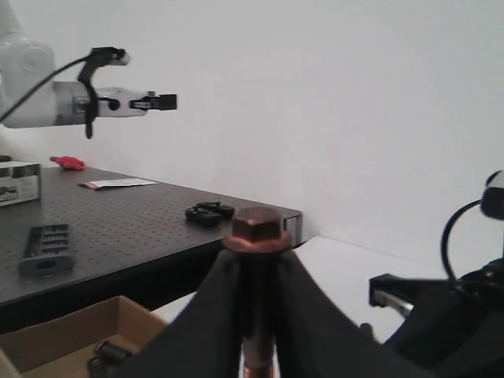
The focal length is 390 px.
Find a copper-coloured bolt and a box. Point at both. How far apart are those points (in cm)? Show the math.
Copper-coloured bolt: pixel (257, 232), depth ≈ 10.2 cm
Box: pixel (20, 177), depth ≈ 98.6 cm
Offset across the image ≈ 58.5 cm
Depth offset = 98.6 − 10.2 = 88.4 cm
Total distance = √(offset across the image² + depth offset²) = √(58.5² + 88.4²) = 106.0 cm
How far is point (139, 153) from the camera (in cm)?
142.3
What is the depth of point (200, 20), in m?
1.11
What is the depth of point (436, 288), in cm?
24.3
